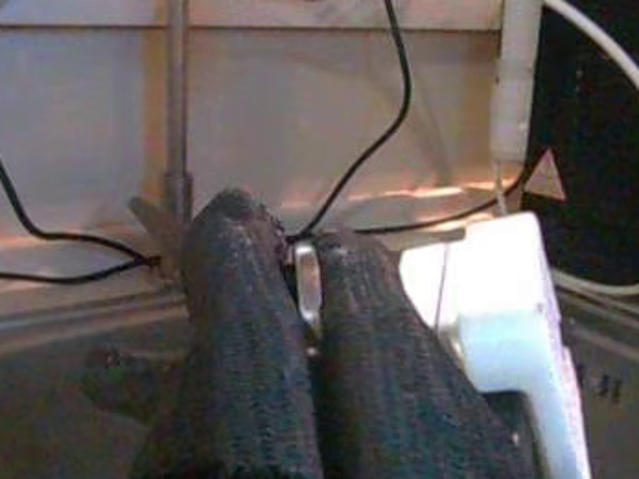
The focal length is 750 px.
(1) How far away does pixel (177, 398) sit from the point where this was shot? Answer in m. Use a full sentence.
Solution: The camera sees pixel (177, 398) at a depth of 0.066 metres.
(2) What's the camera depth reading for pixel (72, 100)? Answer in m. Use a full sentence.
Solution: The camera depth at pixel (72, 100) is 0.534 metres.
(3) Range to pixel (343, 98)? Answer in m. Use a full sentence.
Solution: Along the camera's viewing axis, pixel (343, 98) is 0.689 metres out.
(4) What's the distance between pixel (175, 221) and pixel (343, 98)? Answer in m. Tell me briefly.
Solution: Straight-line distance, pixel (175, 221) to pixel (343, 98): 0.237 metres.
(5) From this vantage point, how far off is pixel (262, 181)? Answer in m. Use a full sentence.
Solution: The camera's distance to pixel (262, 181) comes out to 0.662 metres.
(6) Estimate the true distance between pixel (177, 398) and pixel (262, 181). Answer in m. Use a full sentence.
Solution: From pixel (177, 398) to pixel (262, 181) it is 0.601 metres.
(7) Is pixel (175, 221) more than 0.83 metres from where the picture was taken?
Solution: nope
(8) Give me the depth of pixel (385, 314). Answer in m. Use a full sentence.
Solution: From the lens, pixel (385, 314) is about 0.077 metres away.
